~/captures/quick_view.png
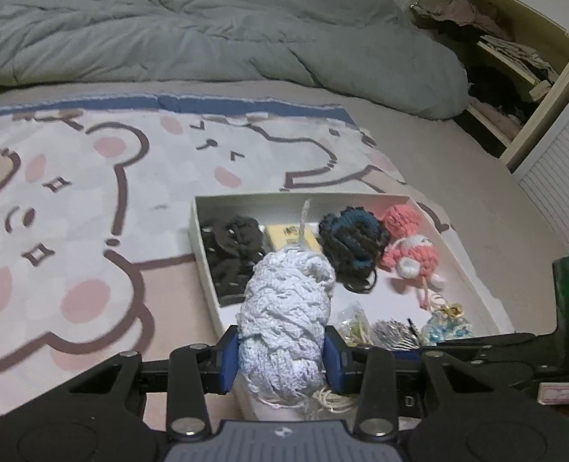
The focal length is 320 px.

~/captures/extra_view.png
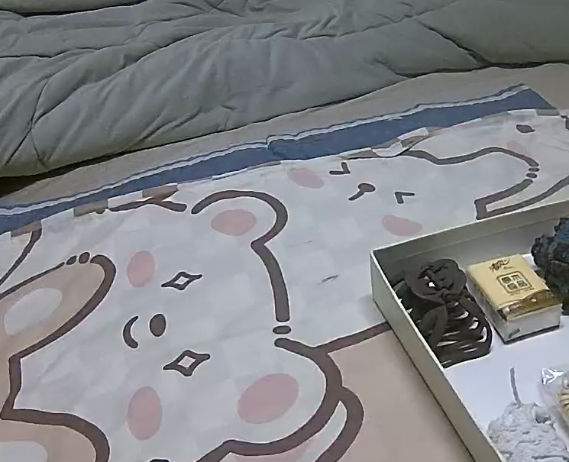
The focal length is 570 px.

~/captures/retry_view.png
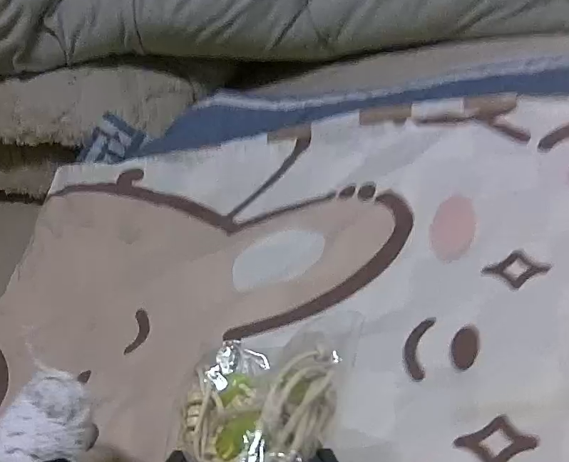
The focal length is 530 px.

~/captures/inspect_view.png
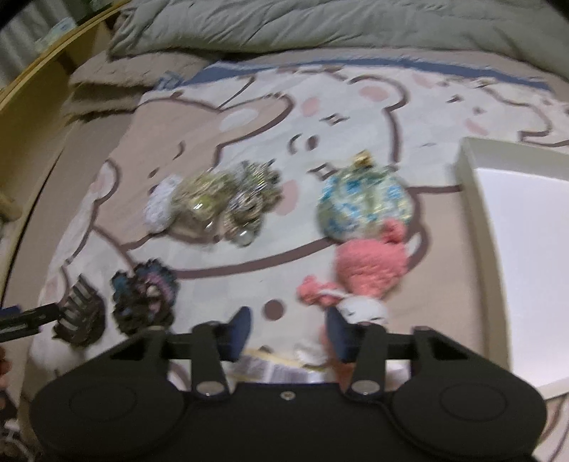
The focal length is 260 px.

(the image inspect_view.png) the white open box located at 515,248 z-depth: 210 mm
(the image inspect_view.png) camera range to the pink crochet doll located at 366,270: 198 mm
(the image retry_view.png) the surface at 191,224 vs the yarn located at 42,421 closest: The yarn located at 42,421
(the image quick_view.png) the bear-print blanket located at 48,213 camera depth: 279 mm
